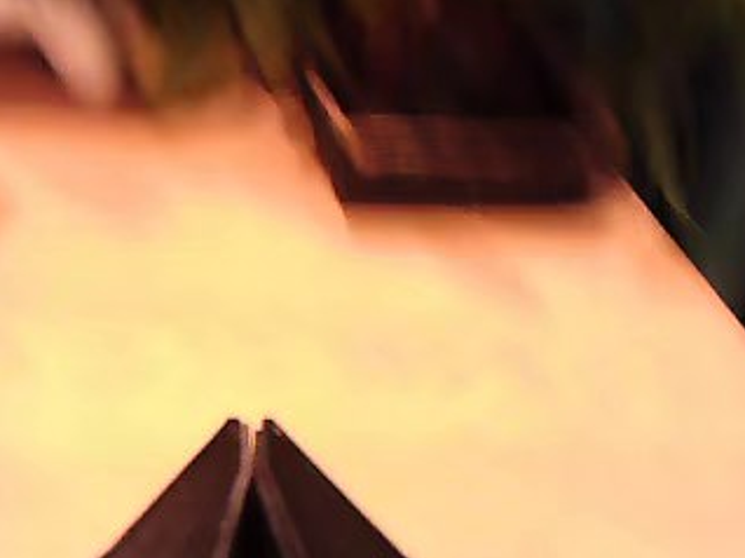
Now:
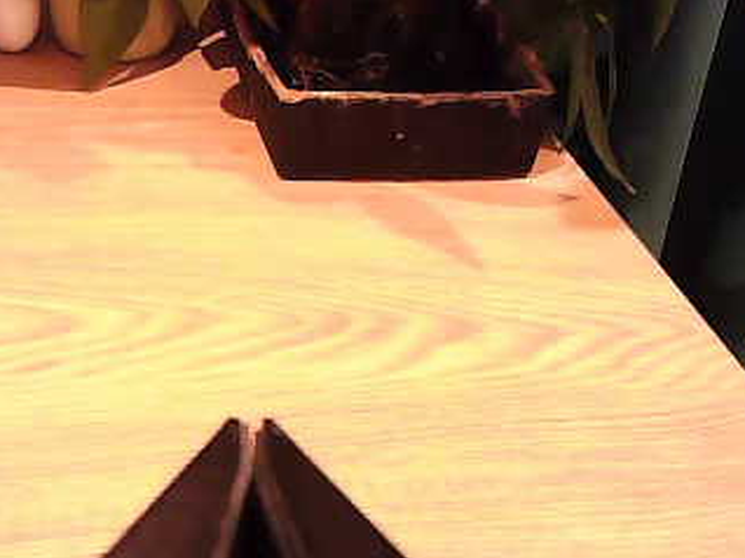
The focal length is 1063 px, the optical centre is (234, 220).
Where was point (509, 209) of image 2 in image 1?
[568, 237]
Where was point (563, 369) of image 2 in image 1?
[624, 401]
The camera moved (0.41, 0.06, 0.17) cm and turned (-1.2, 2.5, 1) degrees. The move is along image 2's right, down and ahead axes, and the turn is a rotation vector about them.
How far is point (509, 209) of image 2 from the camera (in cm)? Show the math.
Match in image 1: (568, 237)
Lens distortion: small
Without the rotation = (568, 237) rotated by (1.2, -2.5, -1) degrees = (518, 209)
Disparity in x = 518 - 509 = 9 px, too small to triangulate
Depth ~ 46.1 cm
